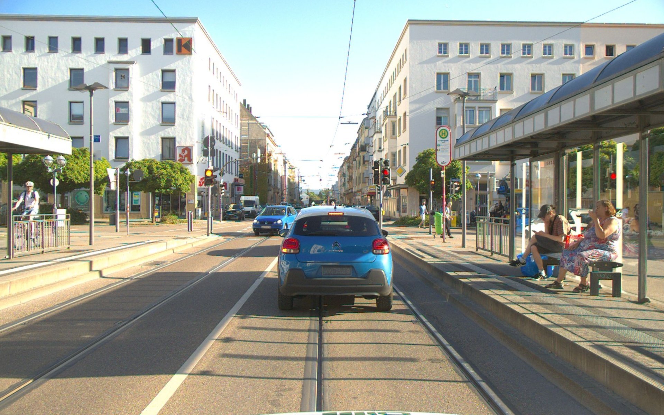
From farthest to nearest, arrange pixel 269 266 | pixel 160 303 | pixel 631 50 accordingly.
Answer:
pixel 269 266 → pixel 160 303 → pixel 631 50

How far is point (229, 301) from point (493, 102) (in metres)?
47.3

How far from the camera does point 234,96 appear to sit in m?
75.7

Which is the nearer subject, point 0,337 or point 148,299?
point 0,337

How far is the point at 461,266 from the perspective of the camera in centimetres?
1110

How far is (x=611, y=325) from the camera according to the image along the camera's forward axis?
5653 mm

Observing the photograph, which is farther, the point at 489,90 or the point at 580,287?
the point at 489,90

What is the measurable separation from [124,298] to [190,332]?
2.93m

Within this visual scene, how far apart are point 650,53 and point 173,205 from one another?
5939 cm

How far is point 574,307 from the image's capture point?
666 centimetres

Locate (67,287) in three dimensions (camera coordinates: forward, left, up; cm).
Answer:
(1004, 486, -142)

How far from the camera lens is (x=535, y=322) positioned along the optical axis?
599 cm

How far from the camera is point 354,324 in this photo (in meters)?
7.42

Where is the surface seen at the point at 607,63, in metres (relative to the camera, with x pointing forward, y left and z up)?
(6.49, -3.13, 1.56)

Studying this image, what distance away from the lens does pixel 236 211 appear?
181 feet

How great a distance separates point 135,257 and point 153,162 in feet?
102

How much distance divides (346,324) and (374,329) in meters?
0.65

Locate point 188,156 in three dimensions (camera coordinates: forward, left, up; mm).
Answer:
(51896, 13850, 4239)

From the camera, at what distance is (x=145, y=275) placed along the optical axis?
40.6 feet

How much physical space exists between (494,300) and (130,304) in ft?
17.7

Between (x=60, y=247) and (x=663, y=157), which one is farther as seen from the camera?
(x=663, y=157)

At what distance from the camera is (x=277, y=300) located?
908cm

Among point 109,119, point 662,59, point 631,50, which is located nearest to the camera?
point 662,59
